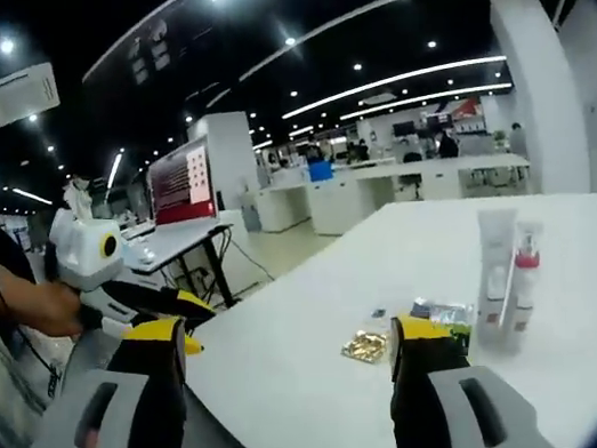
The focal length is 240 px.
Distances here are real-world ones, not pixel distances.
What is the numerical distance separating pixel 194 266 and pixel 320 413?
2.043 m

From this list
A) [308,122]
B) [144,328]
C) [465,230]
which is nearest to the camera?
[144,328]

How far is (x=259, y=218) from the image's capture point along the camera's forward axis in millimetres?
4321

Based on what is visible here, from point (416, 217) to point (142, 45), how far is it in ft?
3.691

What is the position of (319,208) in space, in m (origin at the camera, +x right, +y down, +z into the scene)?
(0.278, -0.208, 3.258)

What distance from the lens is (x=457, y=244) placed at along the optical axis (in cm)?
56.5

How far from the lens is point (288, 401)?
0.261m

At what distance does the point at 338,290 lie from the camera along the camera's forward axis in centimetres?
52.5

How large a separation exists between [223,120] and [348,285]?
16.503ft

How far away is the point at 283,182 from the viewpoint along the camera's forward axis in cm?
392.6

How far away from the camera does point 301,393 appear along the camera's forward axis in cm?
27.2

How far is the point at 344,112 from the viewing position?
5131 millimetres

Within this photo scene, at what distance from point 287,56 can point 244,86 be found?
1.189 meters

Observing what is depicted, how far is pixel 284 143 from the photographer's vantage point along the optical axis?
5.285 m

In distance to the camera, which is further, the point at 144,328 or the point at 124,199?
the point at 124,199

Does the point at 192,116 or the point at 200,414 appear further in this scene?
the point at 192,116

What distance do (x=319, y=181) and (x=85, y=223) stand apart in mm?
3171

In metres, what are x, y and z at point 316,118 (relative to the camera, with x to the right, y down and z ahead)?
(0.436, -2.411, 5.147)

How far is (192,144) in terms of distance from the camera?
608 mm

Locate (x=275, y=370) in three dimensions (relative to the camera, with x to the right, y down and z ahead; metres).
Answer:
(-0.033, 0.229, 0.325)

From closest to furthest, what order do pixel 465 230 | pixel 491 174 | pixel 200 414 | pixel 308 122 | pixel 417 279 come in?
1. pixel 200 414
2. pixel 417 279
3. pixel 465 230
4. pixel 491 174
5. pixel 308 122

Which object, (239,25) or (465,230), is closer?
(465,230)

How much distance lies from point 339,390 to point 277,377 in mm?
97
